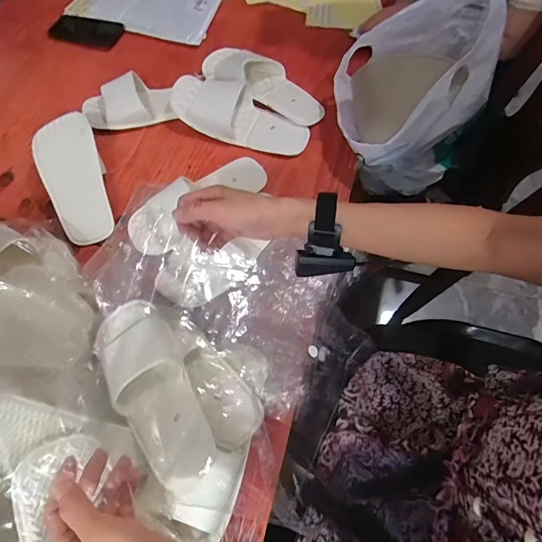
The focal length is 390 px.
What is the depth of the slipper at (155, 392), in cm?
46.8
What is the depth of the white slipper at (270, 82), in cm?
76.8
